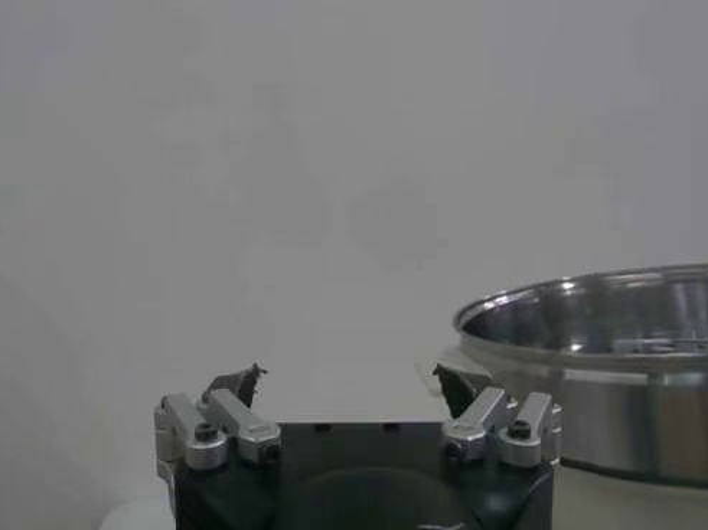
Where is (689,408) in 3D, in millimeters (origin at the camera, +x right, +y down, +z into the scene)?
(181, 78, 266)

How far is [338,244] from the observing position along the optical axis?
663mm

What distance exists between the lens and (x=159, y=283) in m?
0.625

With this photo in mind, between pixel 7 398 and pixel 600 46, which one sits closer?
pixel 7 398

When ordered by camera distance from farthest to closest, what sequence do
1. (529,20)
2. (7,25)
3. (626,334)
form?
(529,20)
(7,25)
(626,334)

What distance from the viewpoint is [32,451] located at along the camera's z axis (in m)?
0.613

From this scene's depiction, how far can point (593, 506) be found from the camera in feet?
0.998

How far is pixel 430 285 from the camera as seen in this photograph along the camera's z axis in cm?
69.1

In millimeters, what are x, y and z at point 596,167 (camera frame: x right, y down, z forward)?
(347, -140, 702)

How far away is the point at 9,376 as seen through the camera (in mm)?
599

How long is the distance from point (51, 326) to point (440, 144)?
1.916 feet

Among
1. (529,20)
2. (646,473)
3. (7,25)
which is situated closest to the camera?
(646,473)

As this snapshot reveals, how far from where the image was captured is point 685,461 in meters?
0.270

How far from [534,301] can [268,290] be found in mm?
342

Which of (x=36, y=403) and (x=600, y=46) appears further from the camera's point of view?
(x=600, y=46)

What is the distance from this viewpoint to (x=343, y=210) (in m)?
0.660

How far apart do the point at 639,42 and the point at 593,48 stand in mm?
68

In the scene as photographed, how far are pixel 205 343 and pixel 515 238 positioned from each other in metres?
0.465

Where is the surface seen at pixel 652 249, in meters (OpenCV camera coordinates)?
(0.437, -0.022, 0.720)

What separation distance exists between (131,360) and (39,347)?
0.395 feet

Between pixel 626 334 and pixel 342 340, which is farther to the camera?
pixel 342 340

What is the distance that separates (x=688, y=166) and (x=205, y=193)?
693 mm

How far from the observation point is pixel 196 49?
60.6 centimetres
